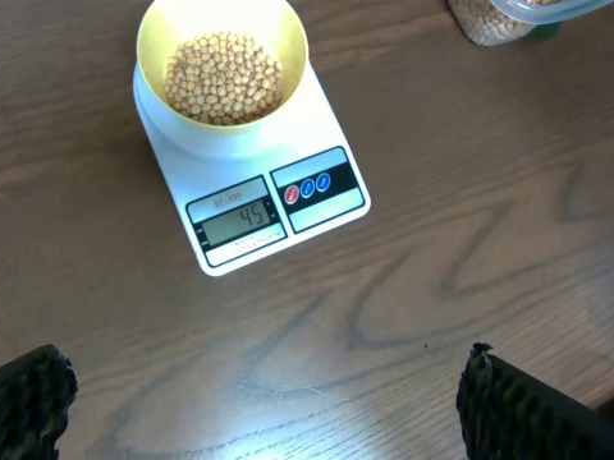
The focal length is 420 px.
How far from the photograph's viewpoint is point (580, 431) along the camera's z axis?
0.069m

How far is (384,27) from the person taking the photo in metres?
0.409

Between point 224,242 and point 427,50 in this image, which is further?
point 427,50

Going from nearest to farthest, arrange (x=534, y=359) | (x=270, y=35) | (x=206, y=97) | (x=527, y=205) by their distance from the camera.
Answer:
(x=206, y=97) → (x=270, y=35) → (x=534, y=359) → (x=527, y=205)

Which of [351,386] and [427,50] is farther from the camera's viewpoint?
[427,50]

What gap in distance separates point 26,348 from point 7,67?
23.6cm

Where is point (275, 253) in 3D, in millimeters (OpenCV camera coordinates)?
(-27, 20, 346)

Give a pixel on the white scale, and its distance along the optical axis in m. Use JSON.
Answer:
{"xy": [320, 189], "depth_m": 0.344}

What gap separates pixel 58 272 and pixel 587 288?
0.458 metres

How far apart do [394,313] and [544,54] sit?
309 millimetres

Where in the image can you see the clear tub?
(511, 15)

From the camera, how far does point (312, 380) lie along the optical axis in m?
0.334

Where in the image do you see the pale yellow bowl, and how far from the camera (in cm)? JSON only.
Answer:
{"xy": [293, 46], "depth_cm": 30.9}

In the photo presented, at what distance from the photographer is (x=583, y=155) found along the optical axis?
16.69 inches

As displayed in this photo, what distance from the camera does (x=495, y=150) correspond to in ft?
1.332

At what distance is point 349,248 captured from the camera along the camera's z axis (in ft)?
1.181

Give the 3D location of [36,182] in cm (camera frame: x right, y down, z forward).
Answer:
(-22.0, -3.9, 31.9)

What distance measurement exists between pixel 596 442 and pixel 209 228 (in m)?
0.285

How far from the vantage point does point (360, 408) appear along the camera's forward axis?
0.337m

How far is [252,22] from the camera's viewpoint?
32.1 centimetres
